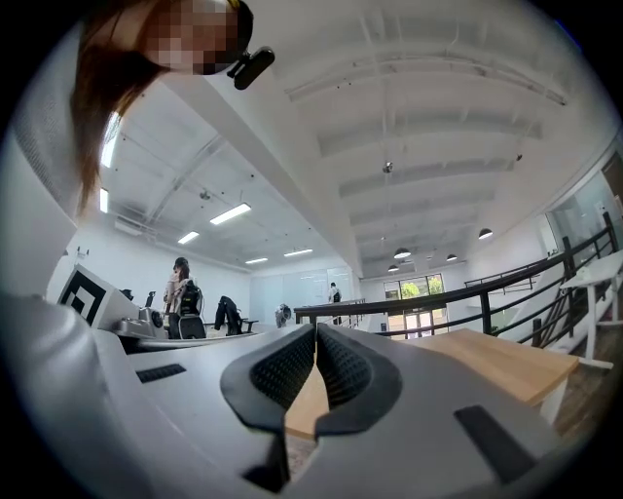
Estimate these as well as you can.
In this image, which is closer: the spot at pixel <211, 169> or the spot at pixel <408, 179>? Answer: spot at pixel <211, 169>
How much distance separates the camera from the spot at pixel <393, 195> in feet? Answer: 12.2
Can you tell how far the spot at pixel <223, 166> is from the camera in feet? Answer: 8.1
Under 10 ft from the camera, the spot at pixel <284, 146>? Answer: yes
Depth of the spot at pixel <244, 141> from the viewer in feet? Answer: 3.0
